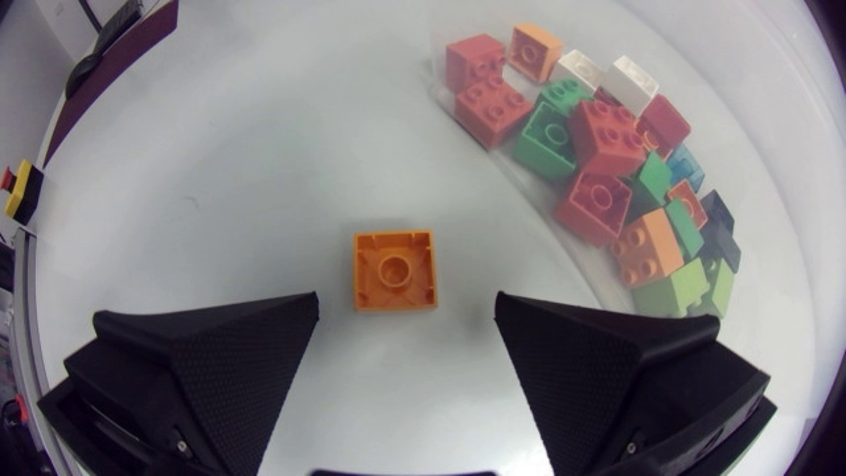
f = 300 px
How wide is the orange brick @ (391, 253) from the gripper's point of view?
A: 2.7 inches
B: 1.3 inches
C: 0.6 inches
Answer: B: 1.3 inches
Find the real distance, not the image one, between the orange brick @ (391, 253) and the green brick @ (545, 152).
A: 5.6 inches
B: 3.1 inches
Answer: B: 3.1 inches
